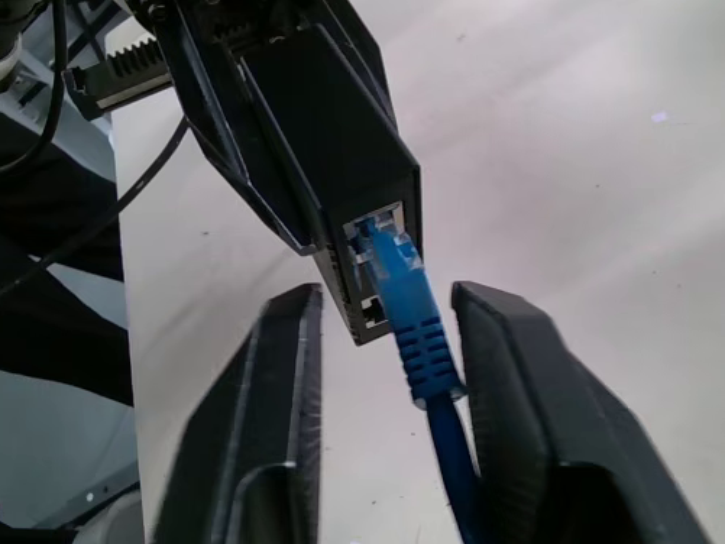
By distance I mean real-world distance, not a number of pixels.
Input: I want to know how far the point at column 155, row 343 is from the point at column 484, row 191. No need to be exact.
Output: About 18cm, straight-line.
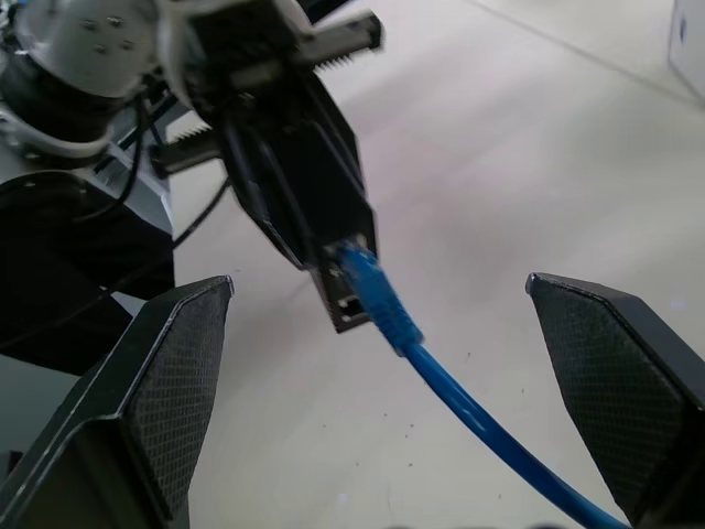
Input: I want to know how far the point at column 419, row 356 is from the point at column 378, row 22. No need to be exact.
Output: About 13cm, straight-line.
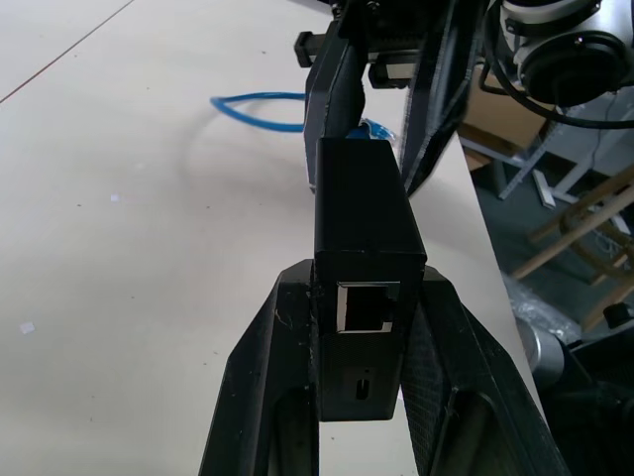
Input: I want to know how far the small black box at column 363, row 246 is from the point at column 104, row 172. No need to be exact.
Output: About 23cm, straight-line.
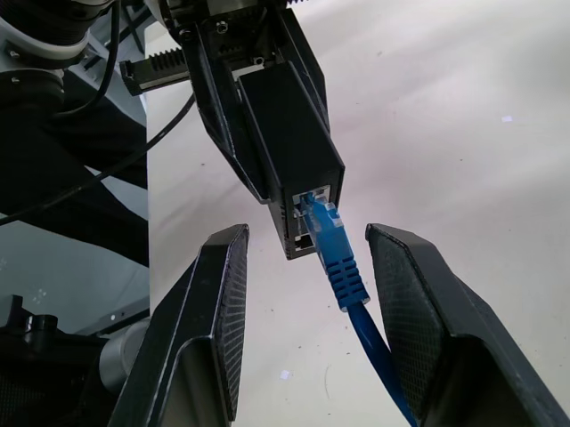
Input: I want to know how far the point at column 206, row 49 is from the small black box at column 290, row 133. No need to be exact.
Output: About 5cm, straight-line.
